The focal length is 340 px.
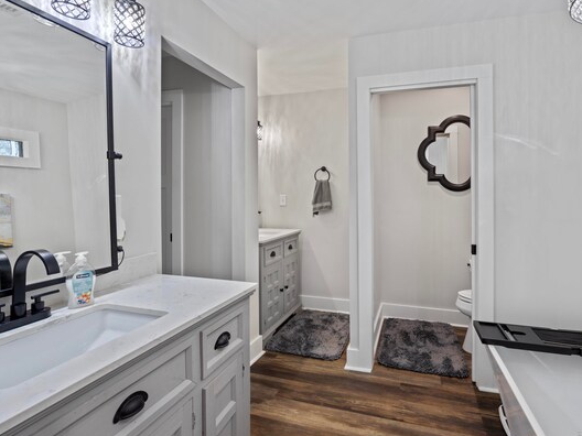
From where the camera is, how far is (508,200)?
2104mm

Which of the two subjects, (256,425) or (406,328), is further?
(406,328)

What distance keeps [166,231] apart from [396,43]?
2207mm

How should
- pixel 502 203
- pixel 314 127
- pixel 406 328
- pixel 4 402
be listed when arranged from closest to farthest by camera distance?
pixel 4 402 < pixel 502 203 < pixel 406 328 < pixel 314 127

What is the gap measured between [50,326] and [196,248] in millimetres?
1578

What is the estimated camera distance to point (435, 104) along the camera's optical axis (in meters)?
3.28

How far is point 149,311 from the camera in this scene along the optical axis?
47.3 inches

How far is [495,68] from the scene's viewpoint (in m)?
2.13

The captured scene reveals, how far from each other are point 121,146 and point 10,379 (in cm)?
97

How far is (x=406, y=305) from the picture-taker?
11.4ft

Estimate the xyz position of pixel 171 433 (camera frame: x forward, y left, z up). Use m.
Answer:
(1.04, 0.36, -0.65)

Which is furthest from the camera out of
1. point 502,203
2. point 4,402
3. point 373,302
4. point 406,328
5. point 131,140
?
point 406,328

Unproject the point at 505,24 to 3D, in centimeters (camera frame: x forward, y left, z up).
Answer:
(211, -137, 124)

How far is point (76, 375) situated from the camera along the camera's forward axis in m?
0.77

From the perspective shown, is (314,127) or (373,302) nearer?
(373,302)

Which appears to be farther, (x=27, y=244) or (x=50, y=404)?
(x=27, y=244)

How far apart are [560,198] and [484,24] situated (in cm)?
122

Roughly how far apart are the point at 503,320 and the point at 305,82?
2.74 metres

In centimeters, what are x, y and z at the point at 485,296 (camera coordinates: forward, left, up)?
(215, -129, -52)

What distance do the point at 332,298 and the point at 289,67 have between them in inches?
94.4

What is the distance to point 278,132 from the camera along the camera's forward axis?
3.94 meters

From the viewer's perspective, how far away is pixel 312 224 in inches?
150

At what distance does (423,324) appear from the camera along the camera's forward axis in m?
3.28
